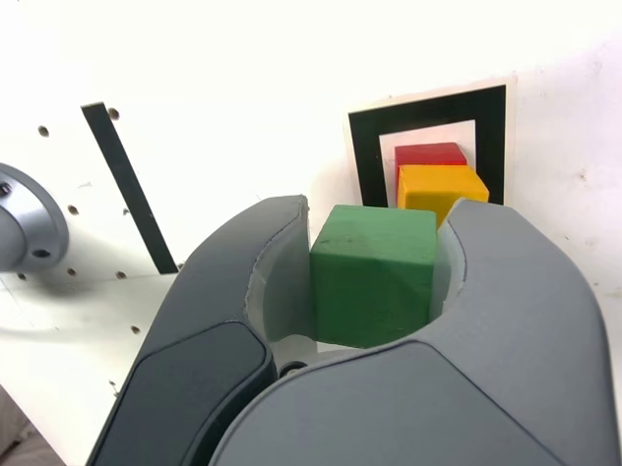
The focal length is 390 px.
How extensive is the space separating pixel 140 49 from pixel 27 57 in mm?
87

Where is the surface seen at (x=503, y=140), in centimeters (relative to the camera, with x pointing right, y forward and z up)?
(12.5, 24.9, 6.0)

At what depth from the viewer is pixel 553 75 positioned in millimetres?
228

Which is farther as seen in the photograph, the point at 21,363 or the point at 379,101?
the point at 21,363

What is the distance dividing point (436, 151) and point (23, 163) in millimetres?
321

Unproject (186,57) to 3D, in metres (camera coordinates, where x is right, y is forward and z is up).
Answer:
(-0.082, 0.252, 0.116)

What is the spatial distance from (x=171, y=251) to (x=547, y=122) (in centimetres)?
29.6

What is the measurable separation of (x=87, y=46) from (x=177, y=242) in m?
0.155

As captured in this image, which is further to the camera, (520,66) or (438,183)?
(520,66)

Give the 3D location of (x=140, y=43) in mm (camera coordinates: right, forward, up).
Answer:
(-113, 252, 126)

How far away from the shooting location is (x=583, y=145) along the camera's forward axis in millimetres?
244

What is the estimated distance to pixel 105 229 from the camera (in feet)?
1.077

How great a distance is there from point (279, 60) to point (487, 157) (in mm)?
151

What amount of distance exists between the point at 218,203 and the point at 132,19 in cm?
13.5

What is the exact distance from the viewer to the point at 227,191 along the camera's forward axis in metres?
0.295

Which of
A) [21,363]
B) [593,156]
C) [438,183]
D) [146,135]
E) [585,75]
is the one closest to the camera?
[438,183]

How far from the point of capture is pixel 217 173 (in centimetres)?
28.9

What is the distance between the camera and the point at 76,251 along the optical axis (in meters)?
0.345

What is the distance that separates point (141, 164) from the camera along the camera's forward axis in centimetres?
29.4

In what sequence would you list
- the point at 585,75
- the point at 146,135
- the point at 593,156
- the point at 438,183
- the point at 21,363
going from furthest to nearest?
the point at 21,363, the point at 146,135, the point at 593,156, the point at 585,75, the point at 438,183

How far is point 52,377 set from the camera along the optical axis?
17.42 inches

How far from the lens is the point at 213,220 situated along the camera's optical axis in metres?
0.309
